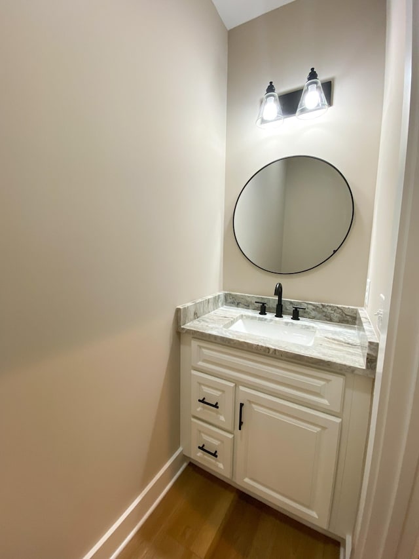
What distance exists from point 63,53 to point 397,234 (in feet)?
3.57

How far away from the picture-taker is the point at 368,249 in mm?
1298

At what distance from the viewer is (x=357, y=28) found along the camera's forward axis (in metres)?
1.22

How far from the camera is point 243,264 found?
1.65 m

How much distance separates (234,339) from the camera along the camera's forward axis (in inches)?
43.5

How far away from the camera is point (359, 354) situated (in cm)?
97

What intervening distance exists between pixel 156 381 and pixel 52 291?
0.69 metres

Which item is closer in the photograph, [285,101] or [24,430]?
[24,430]

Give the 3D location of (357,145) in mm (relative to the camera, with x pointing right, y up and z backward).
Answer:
(814, 740, -1279)

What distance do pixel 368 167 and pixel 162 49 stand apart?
1183mm

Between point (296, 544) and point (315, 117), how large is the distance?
2171 millimetres

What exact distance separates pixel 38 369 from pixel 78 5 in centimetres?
113

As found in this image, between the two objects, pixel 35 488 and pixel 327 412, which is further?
pixel 327 412

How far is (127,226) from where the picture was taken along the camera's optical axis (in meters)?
0.95

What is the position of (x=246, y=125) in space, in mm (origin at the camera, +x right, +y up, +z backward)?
(246, 1023, -1543)

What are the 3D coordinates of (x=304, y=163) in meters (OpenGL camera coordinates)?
(0.58, 0.71, -1.42)

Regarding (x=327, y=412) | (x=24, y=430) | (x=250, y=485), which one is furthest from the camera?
(x=250, y=485)

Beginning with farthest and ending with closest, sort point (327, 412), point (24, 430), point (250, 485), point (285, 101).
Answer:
point (285, 101) > point (250, 485) > point (327, 412) > point (24, 430)

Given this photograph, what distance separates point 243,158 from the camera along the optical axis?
5.17ft

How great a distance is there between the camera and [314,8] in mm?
1313

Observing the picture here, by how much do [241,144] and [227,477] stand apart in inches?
79.2

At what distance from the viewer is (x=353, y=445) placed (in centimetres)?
92

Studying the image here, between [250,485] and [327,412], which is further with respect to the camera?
[250,485]
